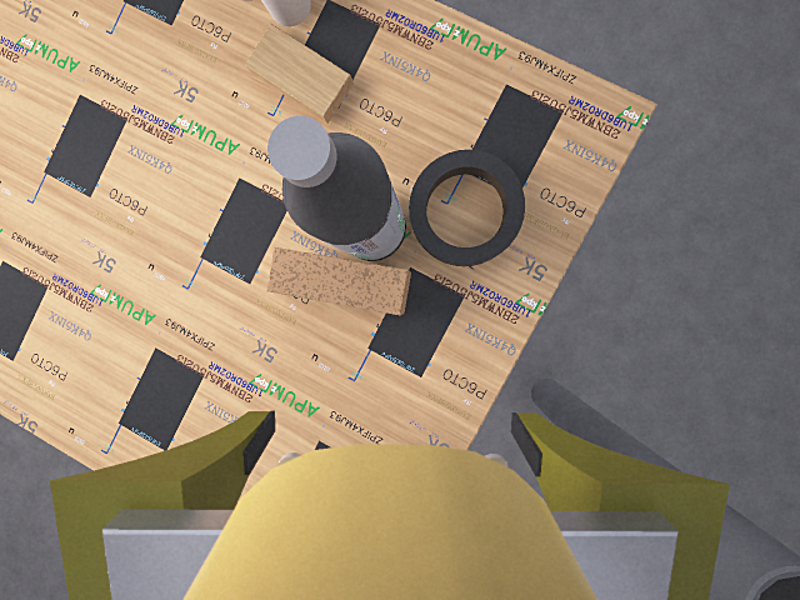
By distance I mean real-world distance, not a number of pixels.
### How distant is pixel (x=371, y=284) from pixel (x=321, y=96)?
around 19.6 centimetres

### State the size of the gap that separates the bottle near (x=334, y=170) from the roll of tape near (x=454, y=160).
around 0.5 centimetres

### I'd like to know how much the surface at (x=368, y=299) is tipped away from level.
around 0 degrees

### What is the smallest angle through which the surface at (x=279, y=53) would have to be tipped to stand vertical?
around 90 degrees

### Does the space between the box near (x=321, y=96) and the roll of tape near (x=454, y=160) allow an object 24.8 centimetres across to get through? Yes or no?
no

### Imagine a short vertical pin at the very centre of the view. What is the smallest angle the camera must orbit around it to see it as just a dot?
around 5 degrees

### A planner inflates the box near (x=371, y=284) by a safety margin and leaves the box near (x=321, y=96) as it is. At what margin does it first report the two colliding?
around 13.6 centimetres

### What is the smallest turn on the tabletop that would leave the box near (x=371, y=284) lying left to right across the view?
around 10 degrees

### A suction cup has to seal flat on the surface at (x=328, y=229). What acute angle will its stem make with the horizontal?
around 26 degrees

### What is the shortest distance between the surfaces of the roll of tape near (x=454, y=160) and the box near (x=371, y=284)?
around 2.6 centimetres

